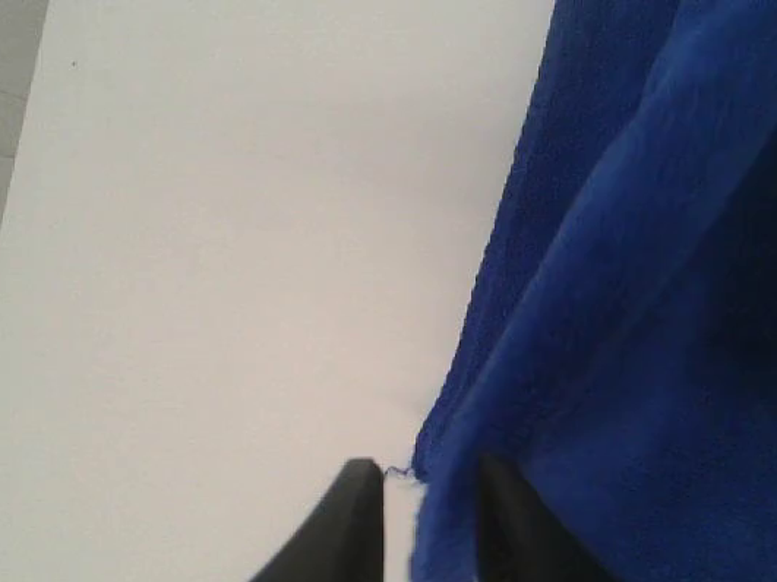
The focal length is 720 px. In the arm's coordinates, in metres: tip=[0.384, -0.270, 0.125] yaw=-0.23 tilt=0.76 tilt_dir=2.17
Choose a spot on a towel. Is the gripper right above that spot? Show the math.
Towel: pixel (682, 366)
Where the gripper would land: (608, 475)
Error right in the picture ≈ 0.019 m
Error up in the picture ≈ 0.028 m
Picture right, in the arm's axes = (cos(yaw), sin(yaw)) = (cos(-0.23), sin(-0.23)) = (0.974, -0.228)
Picture up, in the arm's axes = (-sin(yaw), cos(yaw)) = (0.228, 0.974)
Move = error right × picture right + error up × picture up = 0.019 × (0.974, -0.228) + 0.028 × (0.228, 0.974) = (0.025, 0.023) m
Goal = tip + move = (0.384, -0.270) + (0.025, 0.023) = (0.409, -0.247) m
Length of the move = √(0.025² + 0.023²) = 0.034 m
Lined up (within 0.02 m)? 0.034 ≥ 0.02, so no
